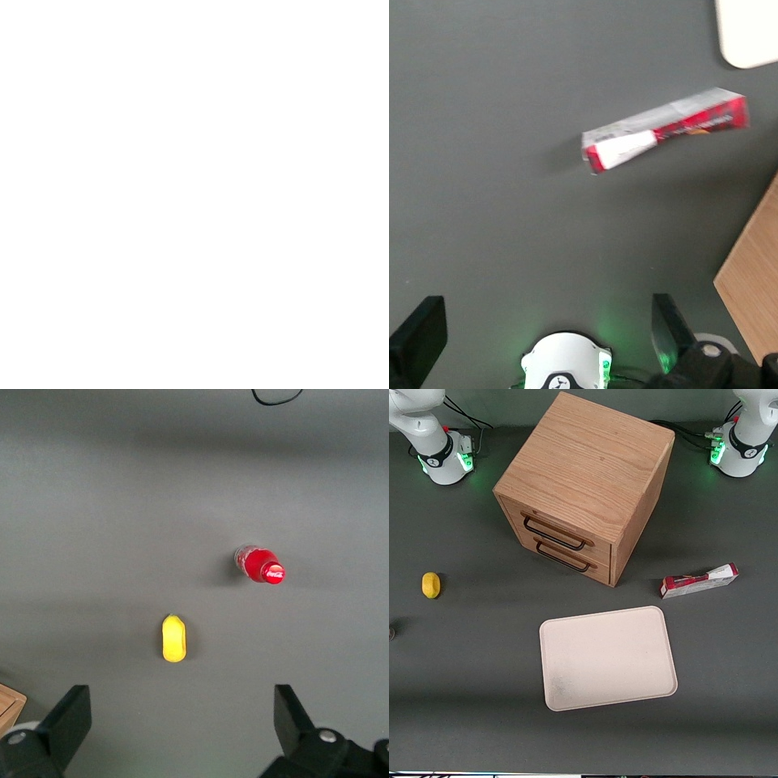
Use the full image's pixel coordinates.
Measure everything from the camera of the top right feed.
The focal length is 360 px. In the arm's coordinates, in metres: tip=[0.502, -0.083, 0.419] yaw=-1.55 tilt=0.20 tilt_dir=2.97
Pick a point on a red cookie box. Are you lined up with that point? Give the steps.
Red cookie box: pixel (665, 130)
Spot straight below the gripper: (572, 124)
Gap right in the image: about 0.121 m
Gap up in the image: about 0.012 m
Image right, in the arm's axes = (cos(yaw), sin(yaw)) = (cos(-1.55), sin(-1.55)) = (0.021, -1.000)
Image up, in the arm's axes = (-sin(yaw), cos(yaw)) = (1.000, 0.021)
Move = gap right * image right + gap up * image up = 0.121 * (0.021, -1.000) + 0.012 * (1.000, 0.021) = (0.015, -0.121) m
Goal = tip + move = (0.502, -0.083) + (0.015, -0.121) = (0.517, -0.204) m
Distance to move = sqrt(0.015^2 + (-0.121)^2) = 0.122 m
Lined up (within 0.02 m)? 0.122 >= 0.02, so no
